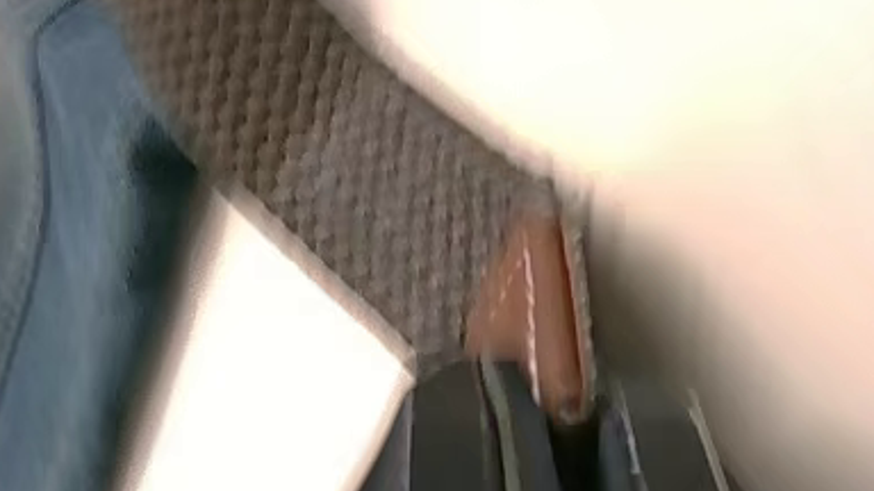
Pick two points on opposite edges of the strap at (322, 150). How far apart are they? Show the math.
Real size ~ 2.5 cm
Edge pixels: (267, 208), (395, 76)
Size in the image = sqrt((395 - 267)**2 + (208 - 76)**2) = 184 px
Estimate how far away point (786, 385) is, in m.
0.09
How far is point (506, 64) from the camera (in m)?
0.11
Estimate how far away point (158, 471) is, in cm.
16.6
